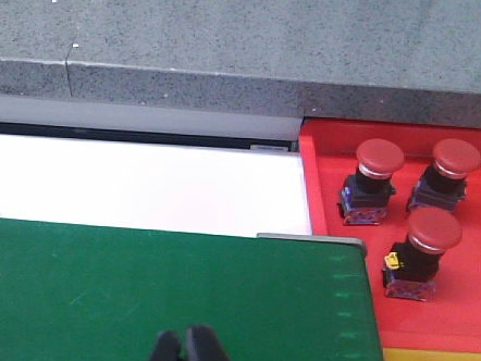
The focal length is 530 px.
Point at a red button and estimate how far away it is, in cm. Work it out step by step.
Pixel: (435, 232)
Edges: (409, 230), (461, 230)
Apparent size = 461 - 409 = 52 px
Physical size ≈ 3.6 cm
Depth = focal length × physical size / apparent size = 530 × 3.6 / 52 = 36.7 cm
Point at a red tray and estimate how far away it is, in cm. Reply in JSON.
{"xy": [477, 313], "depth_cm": 42.9}
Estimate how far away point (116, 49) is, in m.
0.495
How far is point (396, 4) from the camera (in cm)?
57.1
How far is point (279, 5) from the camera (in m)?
0.560
